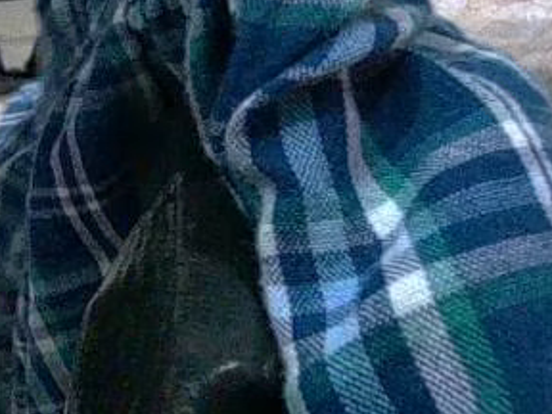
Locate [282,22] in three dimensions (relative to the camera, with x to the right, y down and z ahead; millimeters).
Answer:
(1, -16, 68)

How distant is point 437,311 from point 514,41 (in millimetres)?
978

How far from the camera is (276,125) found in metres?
0.067

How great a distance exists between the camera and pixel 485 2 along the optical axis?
0.975 meters

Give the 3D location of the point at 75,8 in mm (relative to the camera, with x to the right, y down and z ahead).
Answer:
(-37, -37, 139)

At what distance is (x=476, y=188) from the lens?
6.4 cm

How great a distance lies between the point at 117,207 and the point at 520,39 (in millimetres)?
954

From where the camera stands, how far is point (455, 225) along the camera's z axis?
63 millimetres

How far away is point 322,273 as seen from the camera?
0.064 meters

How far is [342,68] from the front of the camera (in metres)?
0.069

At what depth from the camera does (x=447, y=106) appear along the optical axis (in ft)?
0.226

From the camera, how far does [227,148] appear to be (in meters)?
0.068

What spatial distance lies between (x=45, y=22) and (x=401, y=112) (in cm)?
10.3

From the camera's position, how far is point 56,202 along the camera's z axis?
10.1 centimetres

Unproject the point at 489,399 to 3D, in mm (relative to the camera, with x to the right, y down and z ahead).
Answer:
(15, 14, 59)
